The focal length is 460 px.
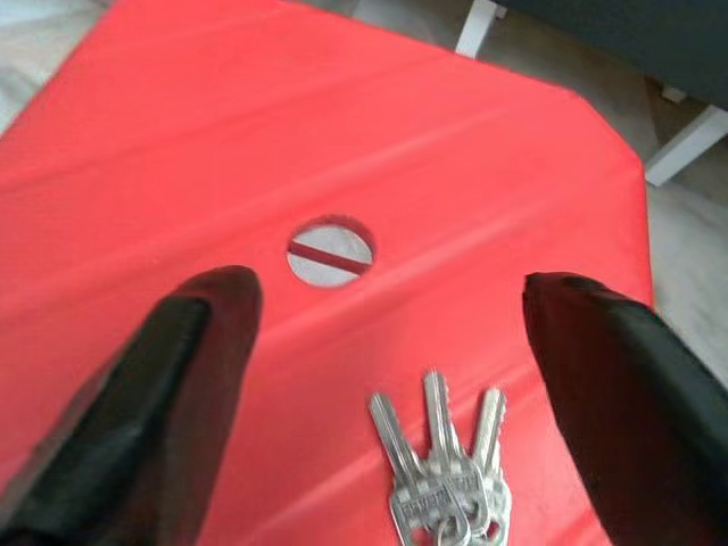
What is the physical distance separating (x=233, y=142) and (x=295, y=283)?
6.3 cm

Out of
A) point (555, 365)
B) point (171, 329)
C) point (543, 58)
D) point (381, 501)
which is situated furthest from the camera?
point (543, 58)

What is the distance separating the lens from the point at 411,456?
0.13 metres

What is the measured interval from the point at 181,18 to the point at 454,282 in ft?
0.54

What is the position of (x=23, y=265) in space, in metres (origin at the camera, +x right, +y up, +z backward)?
(-0.103, 0.000, -0.137)

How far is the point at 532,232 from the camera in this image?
17.9 centimetres

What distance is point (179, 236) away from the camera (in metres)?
0.15

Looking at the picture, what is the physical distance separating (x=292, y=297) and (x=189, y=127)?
79mm

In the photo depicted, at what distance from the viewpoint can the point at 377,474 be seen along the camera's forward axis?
0.417ft

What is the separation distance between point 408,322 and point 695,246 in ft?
2.93

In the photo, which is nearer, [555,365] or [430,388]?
[555,365]

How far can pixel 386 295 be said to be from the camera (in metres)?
0.15

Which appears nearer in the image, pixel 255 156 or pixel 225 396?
pixel 225 396

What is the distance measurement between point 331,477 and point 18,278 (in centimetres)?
10.9

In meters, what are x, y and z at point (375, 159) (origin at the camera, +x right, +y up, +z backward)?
(0.005, 0.043, -0.181)

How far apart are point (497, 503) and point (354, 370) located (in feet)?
0.18

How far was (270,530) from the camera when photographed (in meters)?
0.11

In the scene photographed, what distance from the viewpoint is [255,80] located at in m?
0.19

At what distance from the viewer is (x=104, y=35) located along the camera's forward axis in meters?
0.18

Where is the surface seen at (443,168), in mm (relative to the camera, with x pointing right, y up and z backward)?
(32, 40, -185)

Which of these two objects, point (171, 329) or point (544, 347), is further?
point (544, 347)

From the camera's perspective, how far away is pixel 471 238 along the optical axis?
0.17m

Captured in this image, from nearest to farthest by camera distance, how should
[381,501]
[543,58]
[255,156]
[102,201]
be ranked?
[381,501], [102,201], [255,156], [543,58]
